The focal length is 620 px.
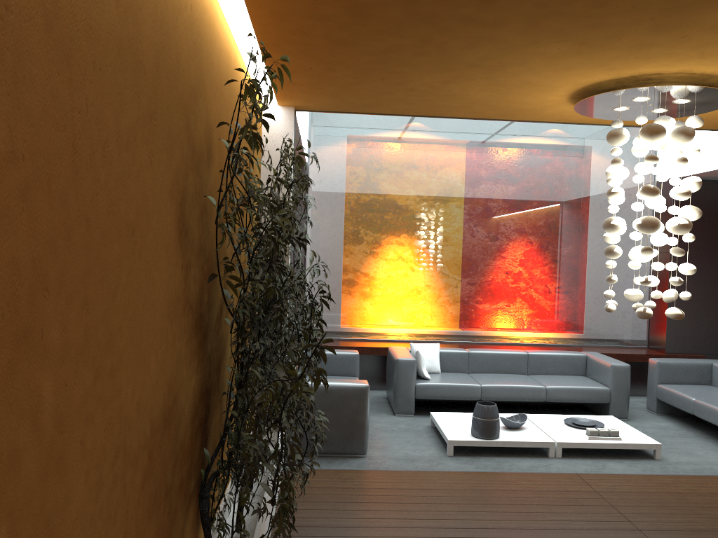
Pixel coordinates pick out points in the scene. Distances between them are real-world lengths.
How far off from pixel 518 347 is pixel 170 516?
7.00m

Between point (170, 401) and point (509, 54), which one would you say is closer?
point (170, 401)

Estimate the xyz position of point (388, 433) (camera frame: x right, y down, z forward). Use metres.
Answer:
(0.30, 1.69, 6.35)

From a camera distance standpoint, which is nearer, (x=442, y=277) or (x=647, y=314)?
(x=647, y=314)

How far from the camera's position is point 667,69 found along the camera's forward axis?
3.70 m

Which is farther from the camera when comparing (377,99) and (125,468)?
(377,99)

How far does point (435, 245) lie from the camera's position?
8795 millimetres

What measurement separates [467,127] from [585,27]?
226 inches

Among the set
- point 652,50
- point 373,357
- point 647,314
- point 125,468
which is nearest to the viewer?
point 125,468

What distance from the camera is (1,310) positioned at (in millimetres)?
1046

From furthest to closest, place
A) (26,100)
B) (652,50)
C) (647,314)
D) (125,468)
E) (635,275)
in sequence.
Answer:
1. (635,275)
2. (647,314)
3. (652,50)
4. (125,468)
5. (26,100)

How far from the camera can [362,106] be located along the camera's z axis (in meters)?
4.94

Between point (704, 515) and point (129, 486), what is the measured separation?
4353 mm

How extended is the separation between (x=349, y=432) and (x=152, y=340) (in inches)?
150

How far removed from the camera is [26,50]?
43.4 inches

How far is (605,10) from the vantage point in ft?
9.42

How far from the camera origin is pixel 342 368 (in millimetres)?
7291

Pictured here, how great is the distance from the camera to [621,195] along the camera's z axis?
13.7 ft

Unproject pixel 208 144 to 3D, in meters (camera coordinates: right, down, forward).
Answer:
(-0.68, -0.56, 2.80)

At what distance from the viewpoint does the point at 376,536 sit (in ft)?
13.2

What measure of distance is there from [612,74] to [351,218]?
518 centimetres

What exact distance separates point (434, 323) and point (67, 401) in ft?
25.2

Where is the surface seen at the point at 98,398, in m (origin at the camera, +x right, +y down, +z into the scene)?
(-0.64, 0.32, 1.52)
